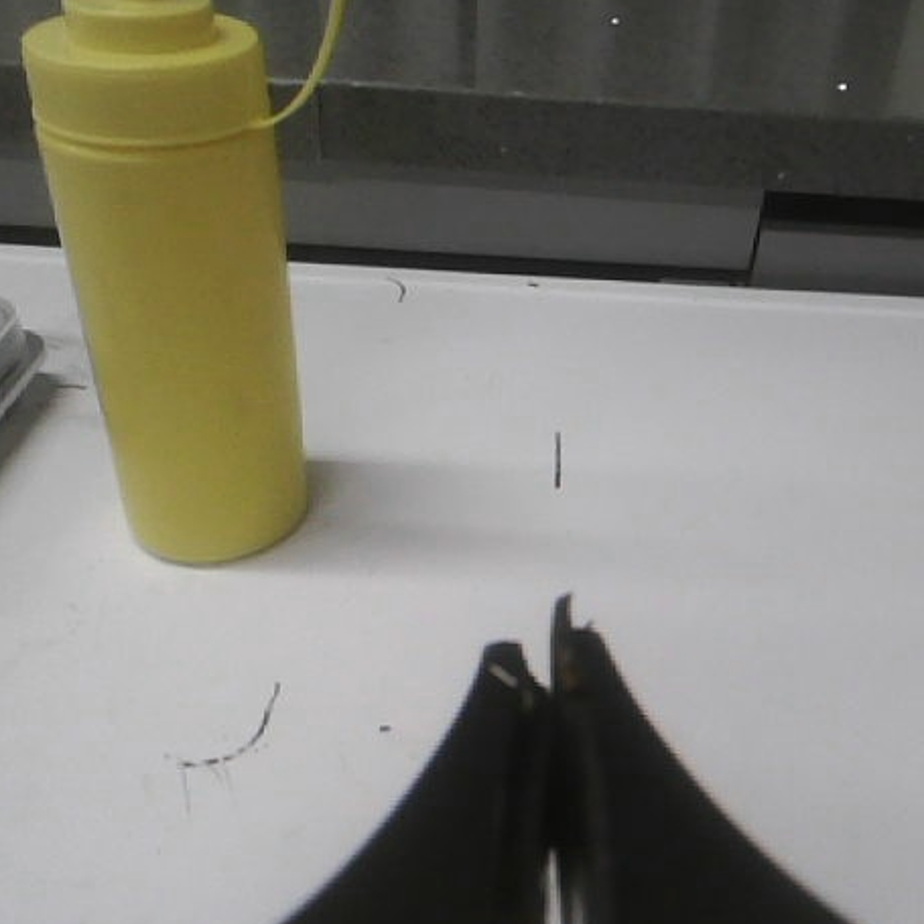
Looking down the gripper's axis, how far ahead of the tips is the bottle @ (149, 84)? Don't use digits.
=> Seventeen centimetres
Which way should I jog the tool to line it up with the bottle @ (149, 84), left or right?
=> Left
